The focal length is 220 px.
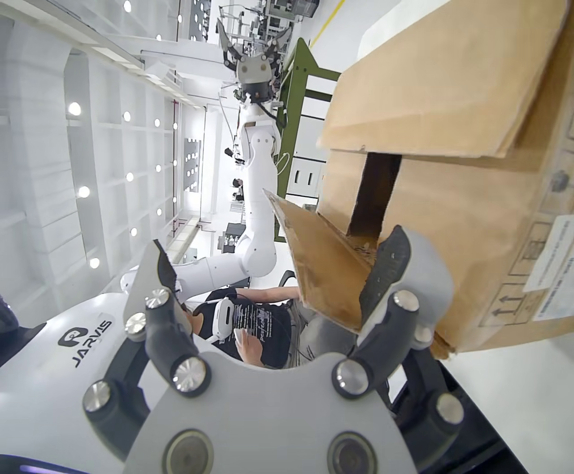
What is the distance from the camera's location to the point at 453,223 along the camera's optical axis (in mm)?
137

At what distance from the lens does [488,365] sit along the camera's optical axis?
0.23 metres

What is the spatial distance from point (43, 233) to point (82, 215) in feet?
2.95

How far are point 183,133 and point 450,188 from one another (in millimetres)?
7942

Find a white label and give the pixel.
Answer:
[549, 256]

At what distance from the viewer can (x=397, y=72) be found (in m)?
0.19

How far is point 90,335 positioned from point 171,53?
6.50 meters

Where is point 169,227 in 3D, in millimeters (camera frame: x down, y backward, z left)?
(-3, -7016, 3597)

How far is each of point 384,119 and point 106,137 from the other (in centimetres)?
610.9

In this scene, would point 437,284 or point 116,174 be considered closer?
point 437,284

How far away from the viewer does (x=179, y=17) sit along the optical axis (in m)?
5.04

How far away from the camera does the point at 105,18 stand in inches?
140.61

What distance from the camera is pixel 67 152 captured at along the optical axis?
389.1 cm

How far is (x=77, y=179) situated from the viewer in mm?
4298

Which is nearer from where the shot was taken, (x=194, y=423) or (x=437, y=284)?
(x=194, y=423)

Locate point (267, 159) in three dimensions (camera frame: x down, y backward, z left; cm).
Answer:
(-16.4, -50.8, 2.5)

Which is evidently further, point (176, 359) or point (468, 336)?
point (468, 336)

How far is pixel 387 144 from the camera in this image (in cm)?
18.7
